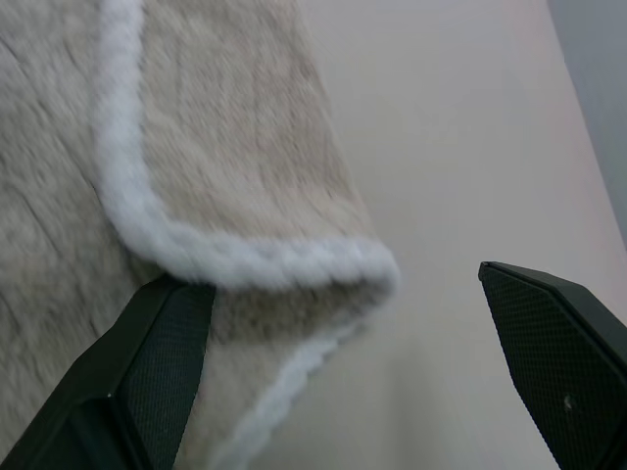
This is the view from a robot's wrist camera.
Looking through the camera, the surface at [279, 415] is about 9.8 centimetres away.
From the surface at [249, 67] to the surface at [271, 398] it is 9.9 centimetres.
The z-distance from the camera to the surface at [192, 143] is 9.6 centimetres.
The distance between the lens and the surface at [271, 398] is 9.8 centimetres.
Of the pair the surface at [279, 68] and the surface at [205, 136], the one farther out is the surface at [279, 68].
